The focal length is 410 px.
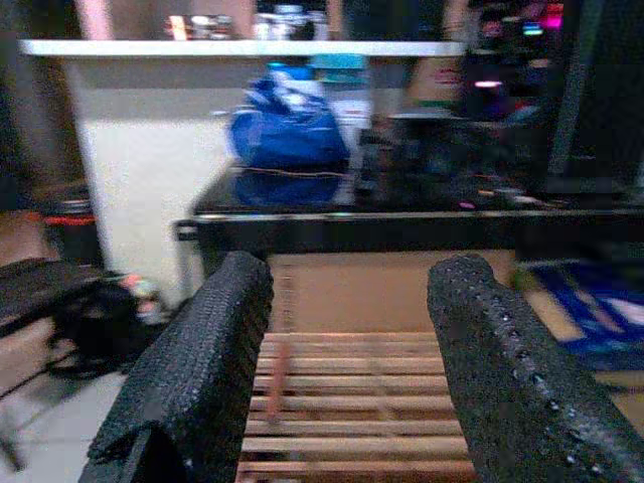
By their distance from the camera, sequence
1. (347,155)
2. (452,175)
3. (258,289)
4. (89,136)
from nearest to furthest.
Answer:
(258,289) → (452,175) → (347,155) → (89,136)

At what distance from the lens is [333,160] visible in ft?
3.437

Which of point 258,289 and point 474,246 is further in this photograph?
point 474,246

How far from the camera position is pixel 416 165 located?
3.006 feet

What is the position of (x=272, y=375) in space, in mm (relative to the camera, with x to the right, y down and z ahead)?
(-80, 220, 642)

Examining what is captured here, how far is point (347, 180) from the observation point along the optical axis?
0.896m

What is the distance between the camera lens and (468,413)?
7.7 cm

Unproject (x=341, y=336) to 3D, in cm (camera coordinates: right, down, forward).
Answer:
(3.5, 18.2, 74.0)

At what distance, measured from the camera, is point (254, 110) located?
3.399 feet

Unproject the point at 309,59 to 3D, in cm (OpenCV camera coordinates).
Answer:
(-3.6, -48.2, 111.2)

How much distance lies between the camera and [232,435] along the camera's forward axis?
66 millimetres

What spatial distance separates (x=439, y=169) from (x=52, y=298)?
3.253 ft

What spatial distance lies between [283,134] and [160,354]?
37.96 inches

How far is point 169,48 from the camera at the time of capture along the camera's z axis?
107.5cm

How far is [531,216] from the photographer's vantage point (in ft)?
2.343

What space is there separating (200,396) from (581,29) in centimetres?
81.4

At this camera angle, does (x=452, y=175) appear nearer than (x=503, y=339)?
No

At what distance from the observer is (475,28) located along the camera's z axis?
92.0 cm

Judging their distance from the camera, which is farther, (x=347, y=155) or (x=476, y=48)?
(x=347, y=155)

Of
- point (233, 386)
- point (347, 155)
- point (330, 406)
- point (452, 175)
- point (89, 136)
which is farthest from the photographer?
point (89, 136)

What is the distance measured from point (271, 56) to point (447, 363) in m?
1.221

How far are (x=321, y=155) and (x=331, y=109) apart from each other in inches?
4.71

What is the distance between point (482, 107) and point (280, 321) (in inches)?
26.61
